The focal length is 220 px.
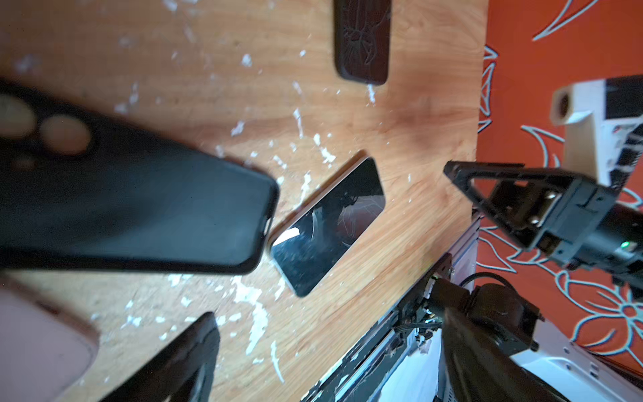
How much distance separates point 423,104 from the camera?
1.072 ft

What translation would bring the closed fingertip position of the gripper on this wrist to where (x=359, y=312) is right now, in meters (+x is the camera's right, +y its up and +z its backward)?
(0.044, -0.094, -0.202)

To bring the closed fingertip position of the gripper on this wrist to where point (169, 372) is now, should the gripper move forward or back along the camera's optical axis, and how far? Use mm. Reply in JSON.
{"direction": "back", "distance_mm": 20}

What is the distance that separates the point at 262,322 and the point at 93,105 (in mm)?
180

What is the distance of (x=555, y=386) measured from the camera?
0.291m

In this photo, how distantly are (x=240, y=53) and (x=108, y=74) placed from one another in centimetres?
7.3

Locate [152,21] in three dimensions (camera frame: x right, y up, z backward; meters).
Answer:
(-0.095, 0.087, -0.123)

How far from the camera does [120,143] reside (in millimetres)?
119

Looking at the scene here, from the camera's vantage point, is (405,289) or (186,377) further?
(405,289)

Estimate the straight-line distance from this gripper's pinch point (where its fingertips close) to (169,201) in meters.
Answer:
0.114

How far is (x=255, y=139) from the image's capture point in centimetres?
17.0

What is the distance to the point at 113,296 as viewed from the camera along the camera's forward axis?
129mm

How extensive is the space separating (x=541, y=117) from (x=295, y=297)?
610 millimetres

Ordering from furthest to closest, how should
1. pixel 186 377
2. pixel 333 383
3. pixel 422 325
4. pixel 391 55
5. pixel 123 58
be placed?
1. pixel 422 325
2. pixel 333 383
3. pixel 391 55
4. pixel 123 58
5. pixel 186 377

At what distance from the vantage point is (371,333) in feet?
1.064

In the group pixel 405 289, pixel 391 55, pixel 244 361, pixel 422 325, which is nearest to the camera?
pixel 244 361

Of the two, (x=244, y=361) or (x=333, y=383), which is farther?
(x=333, y=383)

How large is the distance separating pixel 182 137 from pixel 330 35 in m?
0.150

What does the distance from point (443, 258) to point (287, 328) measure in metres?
0.376

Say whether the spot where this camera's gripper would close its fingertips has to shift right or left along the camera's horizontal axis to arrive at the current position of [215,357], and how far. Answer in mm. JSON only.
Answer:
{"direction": "left", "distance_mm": 48}

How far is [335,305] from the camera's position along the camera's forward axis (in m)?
0.261

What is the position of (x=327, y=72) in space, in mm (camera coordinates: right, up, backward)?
(0, 103, -206)

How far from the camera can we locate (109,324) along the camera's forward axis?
13.0 cm

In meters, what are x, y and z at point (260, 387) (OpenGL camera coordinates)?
(-0.061, -0.167, -0.207)

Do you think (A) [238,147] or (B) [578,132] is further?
(B) [578,132]

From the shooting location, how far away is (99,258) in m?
0.120

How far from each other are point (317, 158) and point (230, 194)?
0.086 meters
